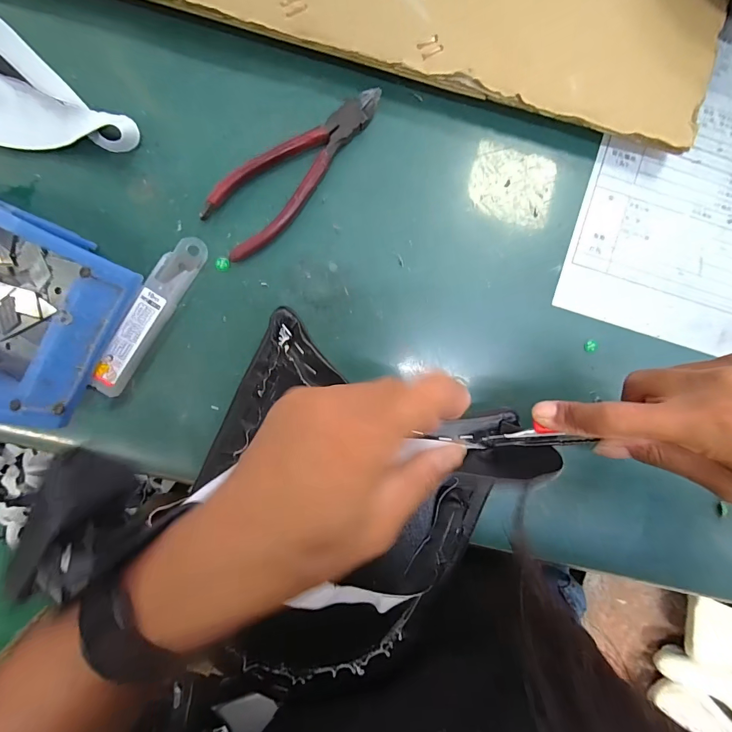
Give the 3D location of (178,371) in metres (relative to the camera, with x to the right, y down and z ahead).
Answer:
(-0.141, 0.004, 0.278)

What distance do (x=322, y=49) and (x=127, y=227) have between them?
7.45 inches

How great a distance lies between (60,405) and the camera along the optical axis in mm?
244

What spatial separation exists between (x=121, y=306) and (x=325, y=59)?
0.740ft

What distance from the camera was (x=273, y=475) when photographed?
0.146m

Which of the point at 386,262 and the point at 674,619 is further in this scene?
the point at 674,619

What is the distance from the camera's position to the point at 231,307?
0.277 m

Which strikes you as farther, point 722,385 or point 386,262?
point 386,262

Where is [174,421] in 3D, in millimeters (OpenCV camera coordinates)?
(-143, 41, 276)

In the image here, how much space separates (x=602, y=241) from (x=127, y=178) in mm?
361

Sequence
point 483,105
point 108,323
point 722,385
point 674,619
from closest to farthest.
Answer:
point 722,385
point 108,323
point 483,105
point 674,619

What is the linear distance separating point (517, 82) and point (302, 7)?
15.7 cm

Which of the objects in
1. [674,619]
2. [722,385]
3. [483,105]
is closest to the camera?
[722,385]

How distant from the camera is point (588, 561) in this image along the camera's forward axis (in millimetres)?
288

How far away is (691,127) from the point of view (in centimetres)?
26.1

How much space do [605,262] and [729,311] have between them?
106mm

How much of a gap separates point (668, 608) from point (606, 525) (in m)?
0.510

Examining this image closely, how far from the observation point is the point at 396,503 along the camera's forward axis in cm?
15.3

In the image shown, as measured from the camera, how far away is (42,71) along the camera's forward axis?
265 mm

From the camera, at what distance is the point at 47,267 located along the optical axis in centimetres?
26.4

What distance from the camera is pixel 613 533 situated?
28.8cm

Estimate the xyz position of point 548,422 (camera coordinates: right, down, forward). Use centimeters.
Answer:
(10.1, 3.1, 20.5)
